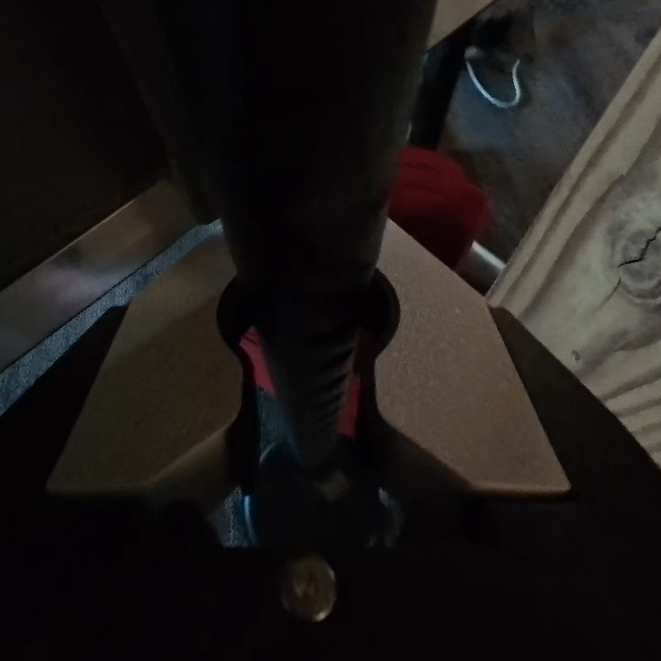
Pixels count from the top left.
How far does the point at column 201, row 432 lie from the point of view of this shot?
~7.2 centimetres
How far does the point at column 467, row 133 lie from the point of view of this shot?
~126.2 centimetres
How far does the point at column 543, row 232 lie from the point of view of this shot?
~28.2 centimetres
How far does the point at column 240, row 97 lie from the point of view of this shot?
~4.9 centimetres
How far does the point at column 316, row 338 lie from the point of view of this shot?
~10.4 centimetres
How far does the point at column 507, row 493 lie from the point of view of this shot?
~6.8 centimetres
